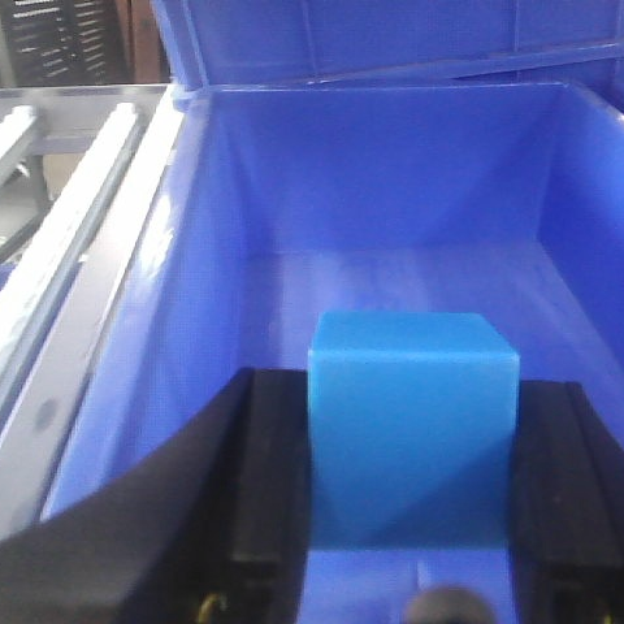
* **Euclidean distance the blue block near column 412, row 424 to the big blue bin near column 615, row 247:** 461 mm.
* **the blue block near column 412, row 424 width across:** 32 mm.
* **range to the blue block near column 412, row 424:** 102 mm.
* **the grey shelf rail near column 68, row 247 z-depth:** 705 mm.
